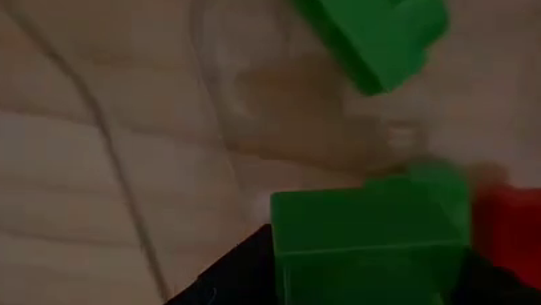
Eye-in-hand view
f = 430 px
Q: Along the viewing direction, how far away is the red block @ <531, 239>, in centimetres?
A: 14.6 cm
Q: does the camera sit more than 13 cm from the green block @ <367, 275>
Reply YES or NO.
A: NO
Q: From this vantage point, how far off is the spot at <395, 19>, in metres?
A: 0.148 m
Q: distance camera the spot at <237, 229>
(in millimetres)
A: 196 mm
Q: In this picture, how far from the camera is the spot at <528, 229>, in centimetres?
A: 14.6 cm
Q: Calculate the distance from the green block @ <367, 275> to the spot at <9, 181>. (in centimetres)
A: 18.4 cm
